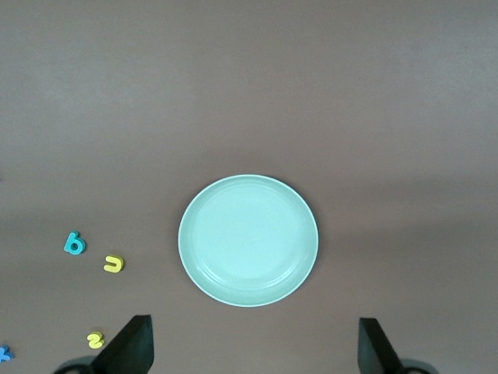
What's the sideways correction so the jaws line up with the blue plate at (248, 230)? 3.5 centimeters left
